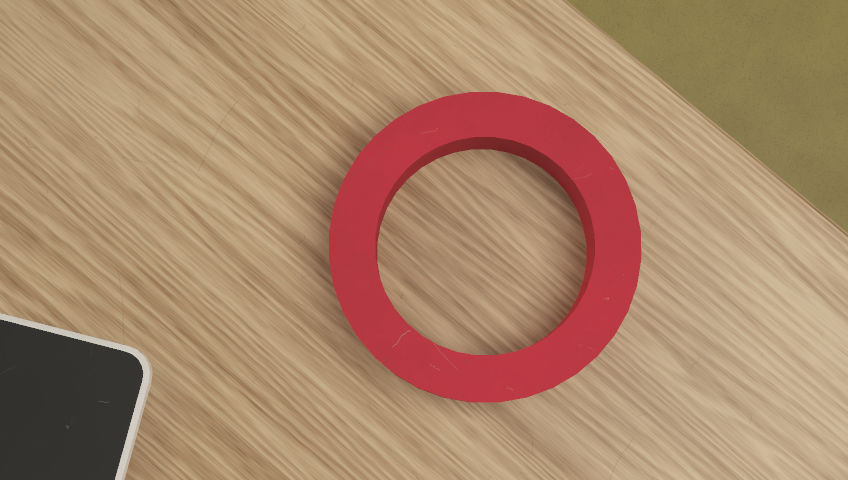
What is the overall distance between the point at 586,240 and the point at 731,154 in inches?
2.46

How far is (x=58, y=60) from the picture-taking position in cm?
50.8

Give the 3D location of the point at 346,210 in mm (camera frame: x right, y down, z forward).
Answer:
(-27, -10, 478)

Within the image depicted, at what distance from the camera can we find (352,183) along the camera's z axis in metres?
0.479

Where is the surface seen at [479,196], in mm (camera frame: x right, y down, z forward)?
(20, -16, 503)

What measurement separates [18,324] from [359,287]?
0.123 m

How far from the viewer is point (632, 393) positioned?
1.624 feet

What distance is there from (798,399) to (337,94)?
200 millimetres

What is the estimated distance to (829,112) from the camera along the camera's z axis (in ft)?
4.558

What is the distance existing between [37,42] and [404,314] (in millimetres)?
168

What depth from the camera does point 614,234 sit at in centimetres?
47.7

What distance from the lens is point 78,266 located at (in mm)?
499

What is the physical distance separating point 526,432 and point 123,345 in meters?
0.146

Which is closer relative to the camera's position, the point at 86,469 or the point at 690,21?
the point at 86,469

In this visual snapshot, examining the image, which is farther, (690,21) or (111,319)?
(690,21)

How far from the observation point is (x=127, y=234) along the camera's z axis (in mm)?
501

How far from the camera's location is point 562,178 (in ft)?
1.613

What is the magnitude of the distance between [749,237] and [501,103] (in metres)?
0.104

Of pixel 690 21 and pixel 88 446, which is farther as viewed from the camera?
pixel 690 21

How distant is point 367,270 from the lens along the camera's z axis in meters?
0.475

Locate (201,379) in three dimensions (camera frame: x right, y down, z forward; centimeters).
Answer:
(-8.0, 5.0, 49.5)
